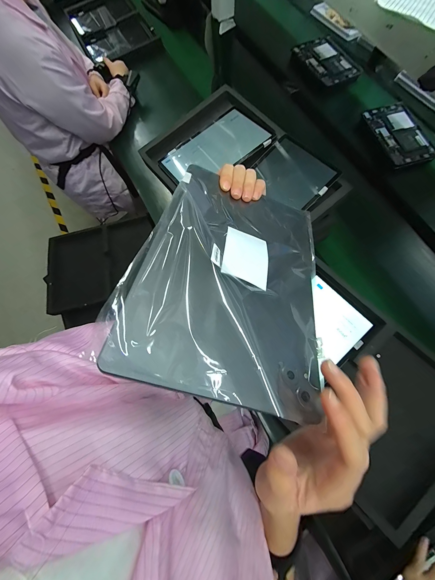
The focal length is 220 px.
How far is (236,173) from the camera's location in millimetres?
280

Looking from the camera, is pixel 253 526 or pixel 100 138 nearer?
pixel 253 526

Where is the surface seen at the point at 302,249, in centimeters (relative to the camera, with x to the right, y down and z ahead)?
(9.9, -4.7, 26.1)

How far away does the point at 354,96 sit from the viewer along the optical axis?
0.882 m

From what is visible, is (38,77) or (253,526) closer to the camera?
(253,526)

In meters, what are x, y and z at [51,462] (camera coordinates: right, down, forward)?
(-0.111, 0.116, 0.150)

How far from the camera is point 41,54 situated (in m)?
0.605

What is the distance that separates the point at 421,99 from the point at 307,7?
763mm

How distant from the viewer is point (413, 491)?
0.385m

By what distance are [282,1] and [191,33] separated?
0.494 meters

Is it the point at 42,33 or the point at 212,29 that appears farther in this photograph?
the point at 42,33

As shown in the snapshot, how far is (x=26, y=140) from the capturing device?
0.808 metres

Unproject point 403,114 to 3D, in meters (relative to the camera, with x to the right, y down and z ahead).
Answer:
(0.695, -0.655, 0.834)

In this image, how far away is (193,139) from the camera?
578mm

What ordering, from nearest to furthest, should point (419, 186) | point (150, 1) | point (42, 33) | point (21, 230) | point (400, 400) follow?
point (400, 400) → point (42, 33) → point (419, 186) → point (150, 1) → point (21, 230)

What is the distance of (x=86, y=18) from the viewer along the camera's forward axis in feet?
3.508

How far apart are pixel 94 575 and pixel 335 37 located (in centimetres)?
166.8

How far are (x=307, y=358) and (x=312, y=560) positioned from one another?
76.2 cm

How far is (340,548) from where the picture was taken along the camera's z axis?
1.719 ft

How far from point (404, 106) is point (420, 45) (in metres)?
0.848

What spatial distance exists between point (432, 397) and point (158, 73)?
4.492ft

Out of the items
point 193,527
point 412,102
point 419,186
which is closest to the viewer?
point 193,527

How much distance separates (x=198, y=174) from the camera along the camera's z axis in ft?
0.883
